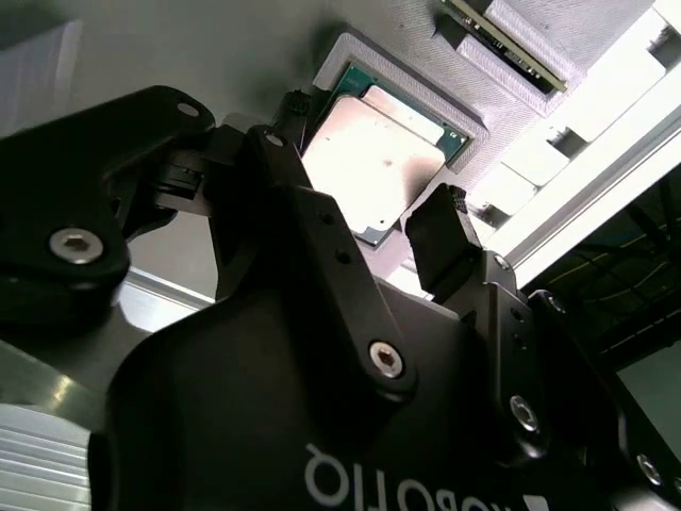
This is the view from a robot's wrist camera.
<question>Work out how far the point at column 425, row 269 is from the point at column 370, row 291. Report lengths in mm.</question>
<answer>69</answer>
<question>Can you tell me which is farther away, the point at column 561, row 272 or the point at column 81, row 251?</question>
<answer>point at column 561, row 272</answer>
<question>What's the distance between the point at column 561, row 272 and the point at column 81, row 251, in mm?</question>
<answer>1406</answer>
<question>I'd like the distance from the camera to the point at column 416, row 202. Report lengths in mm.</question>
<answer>162</answer>
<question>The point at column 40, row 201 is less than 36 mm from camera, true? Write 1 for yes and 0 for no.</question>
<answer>0</answer>
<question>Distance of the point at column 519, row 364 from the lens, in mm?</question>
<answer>87</answer>
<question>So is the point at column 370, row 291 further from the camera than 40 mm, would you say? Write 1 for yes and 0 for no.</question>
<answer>1</answer>
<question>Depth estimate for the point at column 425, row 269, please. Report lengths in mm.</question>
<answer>145</answer>
